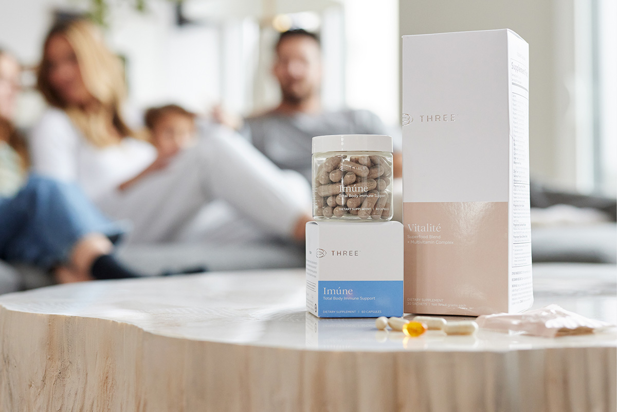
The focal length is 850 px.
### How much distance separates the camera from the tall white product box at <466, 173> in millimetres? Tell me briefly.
That's 632 millimeters.

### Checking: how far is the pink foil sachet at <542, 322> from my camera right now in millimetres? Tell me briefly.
Close to 558 millimeters.

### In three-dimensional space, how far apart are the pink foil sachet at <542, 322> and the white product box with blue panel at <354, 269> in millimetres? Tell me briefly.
Around 138 millimeters.

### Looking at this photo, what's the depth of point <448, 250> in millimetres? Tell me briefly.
633 millimeters, roughly.

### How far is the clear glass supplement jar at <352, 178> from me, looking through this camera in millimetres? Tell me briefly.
Close to 614 millimeters.

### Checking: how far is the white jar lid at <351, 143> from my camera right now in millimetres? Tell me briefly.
Roughly 620 millimeters from the viewpoint.

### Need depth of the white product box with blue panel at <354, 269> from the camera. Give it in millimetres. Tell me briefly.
Close to 619 millimeters.

